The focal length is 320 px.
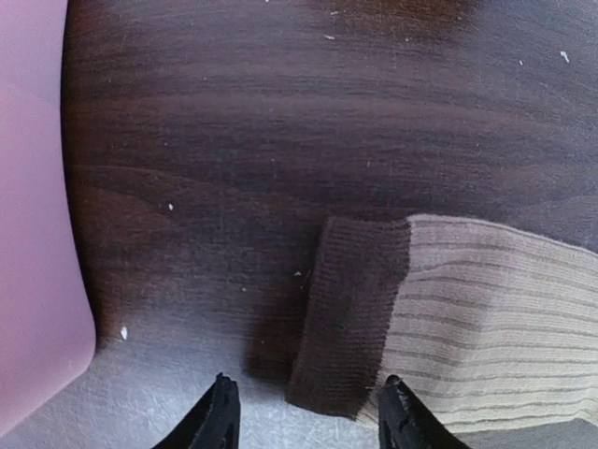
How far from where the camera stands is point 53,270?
3.31 inches

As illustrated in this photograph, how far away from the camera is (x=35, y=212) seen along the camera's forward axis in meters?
0.080

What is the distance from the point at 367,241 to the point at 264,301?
0.130 feet

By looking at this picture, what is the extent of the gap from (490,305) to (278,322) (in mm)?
77

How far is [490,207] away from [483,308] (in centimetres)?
3.7

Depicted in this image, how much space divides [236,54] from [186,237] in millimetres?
69

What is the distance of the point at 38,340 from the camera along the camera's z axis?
0.068 m

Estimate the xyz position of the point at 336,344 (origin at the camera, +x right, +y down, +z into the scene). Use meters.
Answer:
(0.011, 0.041, 0.102)

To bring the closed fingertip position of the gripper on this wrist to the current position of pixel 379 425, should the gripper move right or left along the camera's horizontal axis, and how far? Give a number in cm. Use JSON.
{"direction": "right", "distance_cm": 2.4}

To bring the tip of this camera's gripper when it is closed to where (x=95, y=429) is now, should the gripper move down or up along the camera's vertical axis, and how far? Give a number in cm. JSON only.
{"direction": "down", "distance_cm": 4.5}

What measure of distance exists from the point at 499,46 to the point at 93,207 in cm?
17.9

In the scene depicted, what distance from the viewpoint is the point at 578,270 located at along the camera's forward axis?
0.097 meters

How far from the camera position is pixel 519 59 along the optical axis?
0.332ft

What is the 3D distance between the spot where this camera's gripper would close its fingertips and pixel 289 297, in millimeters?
32

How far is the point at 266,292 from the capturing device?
104 millimetres

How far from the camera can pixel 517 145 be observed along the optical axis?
0.101 metres

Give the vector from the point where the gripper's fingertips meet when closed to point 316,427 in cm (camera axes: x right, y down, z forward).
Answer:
(0.3, 2.3, 1.1)

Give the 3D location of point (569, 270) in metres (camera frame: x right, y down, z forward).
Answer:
(0.109, 0.020, 0.097)

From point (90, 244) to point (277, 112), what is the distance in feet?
0.293

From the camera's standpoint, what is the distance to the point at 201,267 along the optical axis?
105 millimetres

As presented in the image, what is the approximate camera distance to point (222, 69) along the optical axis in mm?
105

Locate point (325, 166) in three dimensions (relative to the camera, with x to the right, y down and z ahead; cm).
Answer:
(0.7, -1.8, 10.4)
